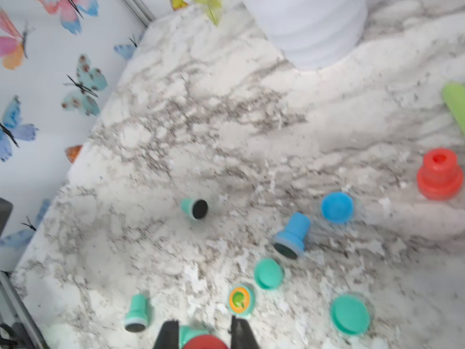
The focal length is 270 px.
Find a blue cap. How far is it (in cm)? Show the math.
Position in the image: (337, 207)
Edges: (337, 192), (337, 223)
Size in the image = 223 - 192 = 31 px
Real size ≈ 2.6 cm
Depth = focal length × real size / size in the image = 270 × 2.6 / 31 = 22.6 cm
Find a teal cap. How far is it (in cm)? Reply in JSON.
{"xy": [269, 274], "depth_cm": 25.1}
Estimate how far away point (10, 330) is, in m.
0.450
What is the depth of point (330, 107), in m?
0.296
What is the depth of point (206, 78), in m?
0.468
